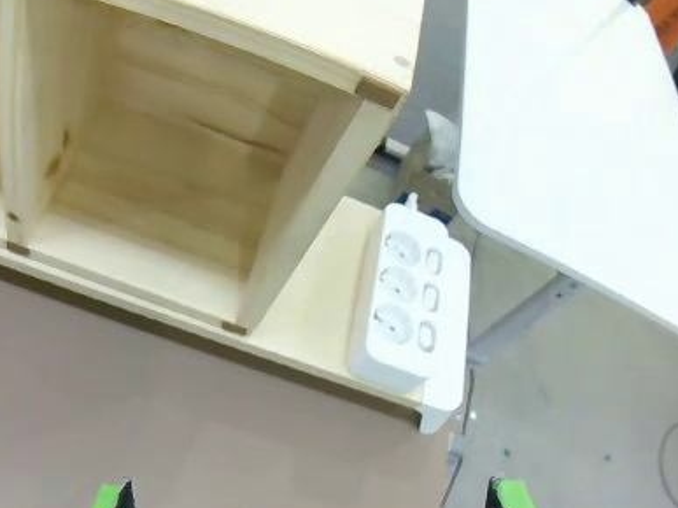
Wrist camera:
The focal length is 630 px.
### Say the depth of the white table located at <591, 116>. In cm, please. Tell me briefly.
The white table located at <591, 116> lies at roughly 109.1 centimeters from the camera.

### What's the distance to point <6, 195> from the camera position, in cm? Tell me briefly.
Looking through the camera, point <6, 195> is about 41.5 centimeters away.

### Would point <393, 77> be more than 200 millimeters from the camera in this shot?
Yes.

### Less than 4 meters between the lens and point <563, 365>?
Yes.

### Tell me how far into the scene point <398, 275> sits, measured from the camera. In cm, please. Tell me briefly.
Point <398, 275> sits 56.7 centimeters from the camera.

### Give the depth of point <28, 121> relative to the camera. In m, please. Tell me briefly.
Seen from the camera, point <28, 121> lies at a depth of 0.368 meters.

